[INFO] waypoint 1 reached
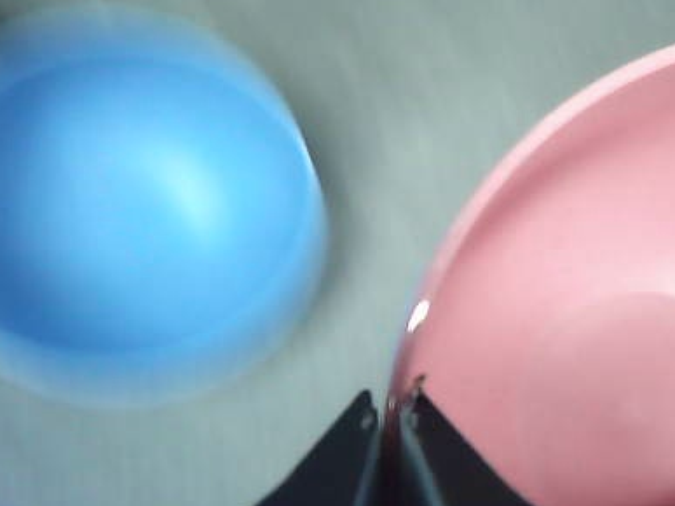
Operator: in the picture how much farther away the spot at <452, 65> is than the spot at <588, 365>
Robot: 26 centimeters
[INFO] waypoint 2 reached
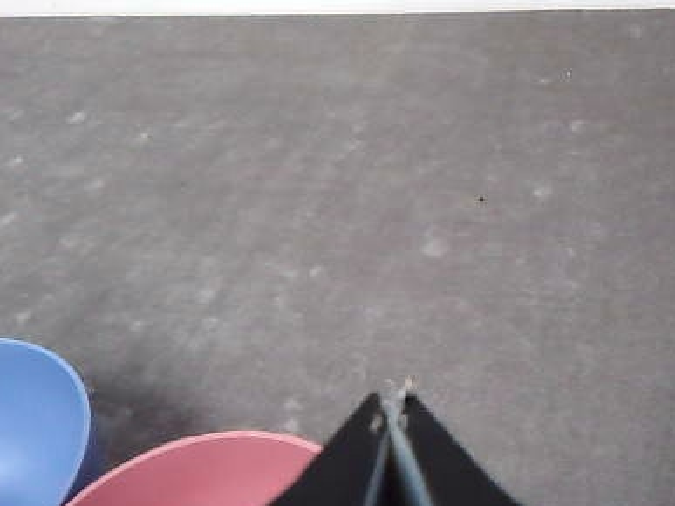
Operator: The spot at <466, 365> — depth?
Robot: 42 centimeters
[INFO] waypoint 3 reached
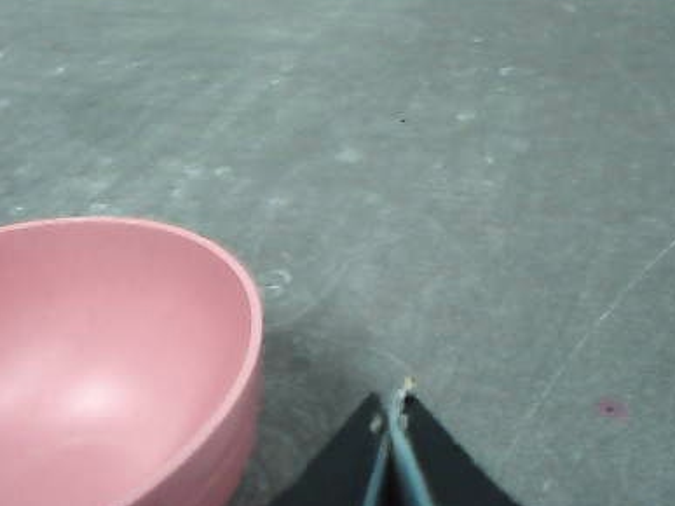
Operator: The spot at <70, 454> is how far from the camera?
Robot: 29 centimeters
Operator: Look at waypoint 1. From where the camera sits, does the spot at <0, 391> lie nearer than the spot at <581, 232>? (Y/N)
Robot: N
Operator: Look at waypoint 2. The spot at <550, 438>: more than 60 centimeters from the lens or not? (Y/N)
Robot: N
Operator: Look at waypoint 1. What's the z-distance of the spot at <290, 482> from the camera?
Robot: 10 centimeters
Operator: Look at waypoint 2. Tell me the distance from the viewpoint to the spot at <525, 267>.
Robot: 47 centimeters
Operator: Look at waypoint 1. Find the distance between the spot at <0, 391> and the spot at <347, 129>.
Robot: 20 centimeters
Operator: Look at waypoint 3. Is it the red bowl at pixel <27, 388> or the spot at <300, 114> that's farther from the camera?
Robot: The spot at <300, 114>
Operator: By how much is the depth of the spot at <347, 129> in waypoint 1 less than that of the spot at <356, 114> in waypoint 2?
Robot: 23 centimeters
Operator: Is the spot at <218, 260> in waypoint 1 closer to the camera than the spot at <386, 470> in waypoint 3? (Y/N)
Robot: N
